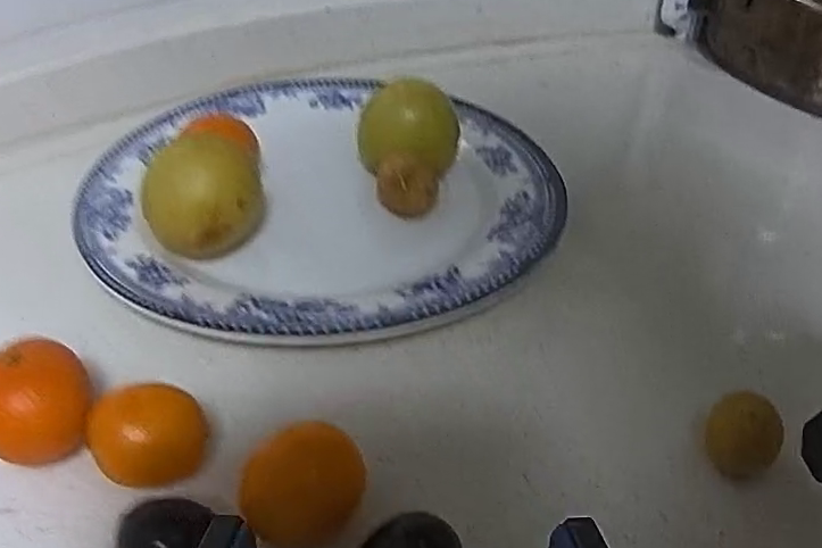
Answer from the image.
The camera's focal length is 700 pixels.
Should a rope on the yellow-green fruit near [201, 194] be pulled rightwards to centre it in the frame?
yes
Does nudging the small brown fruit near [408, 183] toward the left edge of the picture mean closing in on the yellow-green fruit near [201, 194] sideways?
yes
